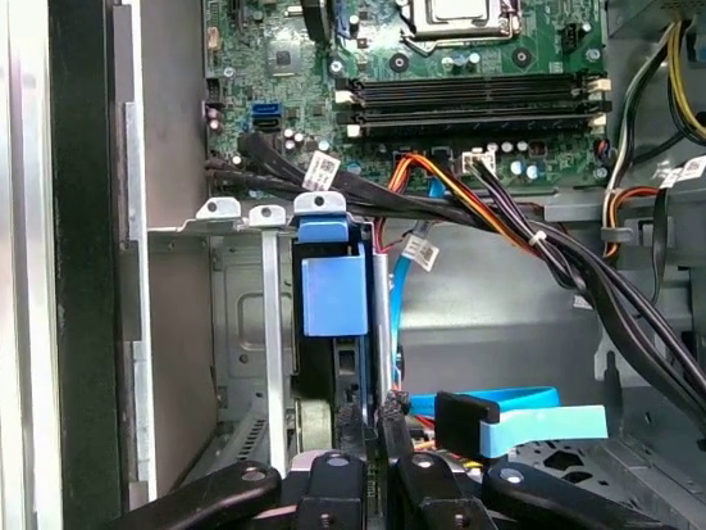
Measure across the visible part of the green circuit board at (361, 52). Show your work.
Real size ≈ 24.2 cm
Edges: (206, 52), (602, 52)
Size in the image = 602 − 206 = 396 px
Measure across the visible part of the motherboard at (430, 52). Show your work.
Real size ≈ 24.2 cm
Edges: (205, 52), (602, 52)
Size in the image = 602 − 205 = 397 px
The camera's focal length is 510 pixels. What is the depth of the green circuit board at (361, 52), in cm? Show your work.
Distance from the camera = focal length × real size / size in the image = 510 × 24.2 / 396 = 31.2 cm
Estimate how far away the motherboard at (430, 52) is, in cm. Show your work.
Distance from the camera = focal length × real size / size in the image = 510 × 24.2 / 397 = 31.1 cm
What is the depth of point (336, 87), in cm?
29.2
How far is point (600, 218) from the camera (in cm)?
30.9
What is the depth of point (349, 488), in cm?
10.1
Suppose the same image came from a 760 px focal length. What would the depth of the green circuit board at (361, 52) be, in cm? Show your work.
Distance from the camera = focal length × real size / size in the image = 760 × 24.2 / 396 = 46.4 cm
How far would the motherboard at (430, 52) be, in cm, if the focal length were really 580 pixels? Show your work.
Distance from the camera = focal length × real size / size in the image = 580 × 24.2 / 397 = 35.4 cm
